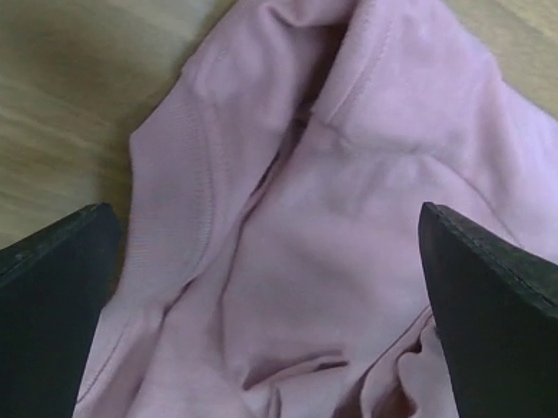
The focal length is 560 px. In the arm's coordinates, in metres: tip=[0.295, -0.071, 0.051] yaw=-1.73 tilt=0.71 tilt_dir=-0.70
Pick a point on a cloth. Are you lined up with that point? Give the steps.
Cloth: at (266, 350)
Spot straight below the gripper: (230, 179)
Offset right in the picture ≈ 0.012 m
Offset up in the picture ≈ -0.070 m
Picture right, in the arm's axes = (cos(yaw), sin(yaw)) = (cos(-1.73), sin(-1.73)) = (-0.159, -0.987)
Picture up, in the arm's axes = (-sin(yaw), cos(yaw)) = (0.987, -0.159)
Move = offset right × picture right + offset up × picture up = 0.012 × (-0.159, -0.987) + (-0.070) × (0.987, -0.159) = (-0.071, -0.001) m
Goal = tip + move = (0.295, -0.071) + (-0.071, -0.001) = (0.224, -0.072) m
Length of the move = √((-0.071)² + (-0.001)²) = 0.071 m
Lined up (within 0.02 m)? 0.071 ≥ 0.02, so no
